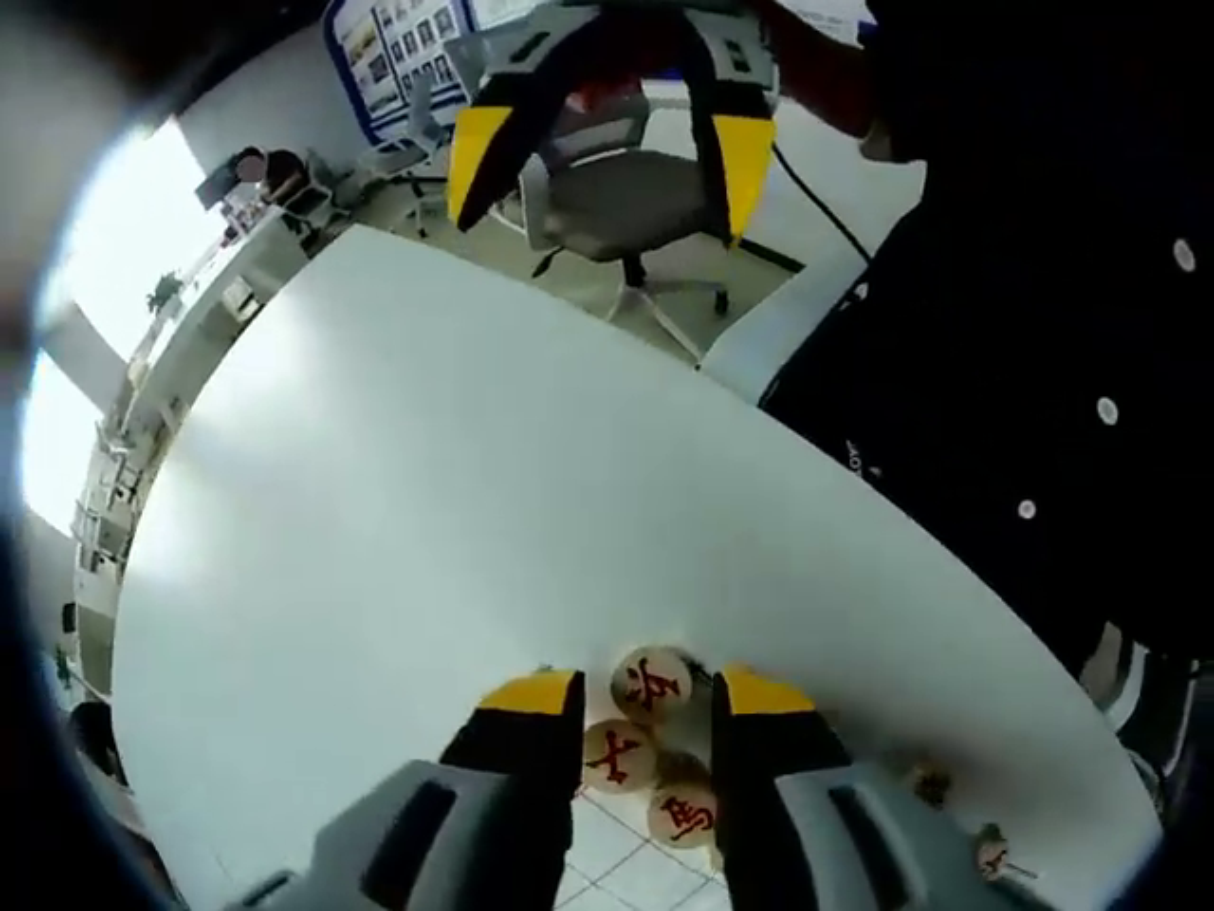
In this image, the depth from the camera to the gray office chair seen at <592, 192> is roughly 68.2 centimeters.
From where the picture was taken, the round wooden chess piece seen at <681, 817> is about 9.0 centimeters away.
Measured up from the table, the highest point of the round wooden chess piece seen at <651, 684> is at 1.7 centimeters.
